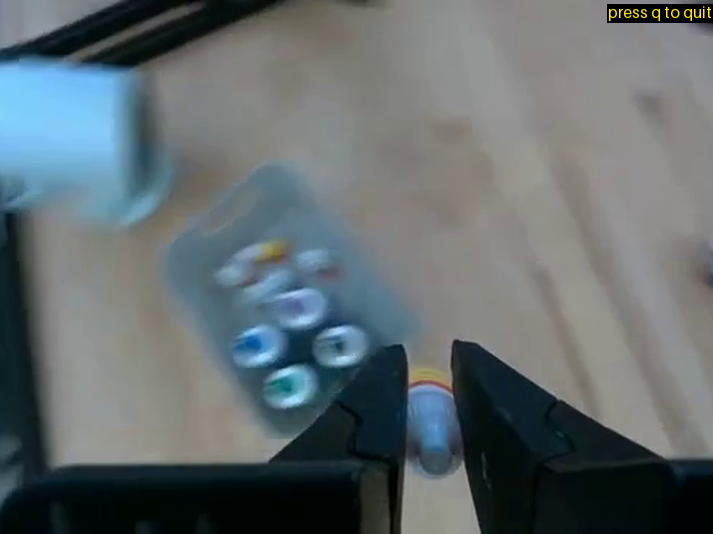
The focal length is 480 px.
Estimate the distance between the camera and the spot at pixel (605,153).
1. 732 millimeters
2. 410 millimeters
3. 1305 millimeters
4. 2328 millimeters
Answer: 2
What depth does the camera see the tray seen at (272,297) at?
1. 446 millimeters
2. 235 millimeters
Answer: 1
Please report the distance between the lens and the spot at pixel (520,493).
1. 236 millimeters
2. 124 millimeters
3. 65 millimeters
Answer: 3
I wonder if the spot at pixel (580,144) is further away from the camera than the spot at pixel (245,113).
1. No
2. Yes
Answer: 1
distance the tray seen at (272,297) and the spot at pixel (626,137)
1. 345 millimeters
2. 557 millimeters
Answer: 1
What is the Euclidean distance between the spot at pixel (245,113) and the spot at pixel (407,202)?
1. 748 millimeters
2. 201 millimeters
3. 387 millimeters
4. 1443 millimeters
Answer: 2
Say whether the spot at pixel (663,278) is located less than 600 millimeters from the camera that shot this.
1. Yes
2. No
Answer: 1
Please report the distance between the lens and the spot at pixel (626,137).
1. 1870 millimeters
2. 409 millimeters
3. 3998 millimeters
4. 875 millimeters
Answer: 2
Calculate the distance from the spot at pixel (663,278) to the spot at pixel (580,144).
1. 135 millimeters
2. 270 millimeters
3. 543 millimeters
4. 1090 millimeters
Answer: 1
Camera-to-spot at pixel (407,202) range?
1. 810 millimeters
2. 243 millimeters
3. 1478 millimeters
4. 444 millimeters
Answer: 4
